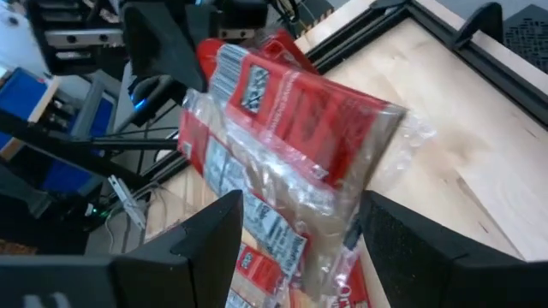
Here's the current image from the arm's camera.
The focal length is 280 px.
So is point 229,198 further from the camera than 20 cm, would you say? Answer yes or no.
no
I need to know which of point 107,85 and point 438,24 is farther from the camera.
point 107,85
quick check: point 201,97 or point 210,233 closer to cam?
point 210,233
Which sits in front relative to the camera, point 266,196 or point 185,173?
point 266,196
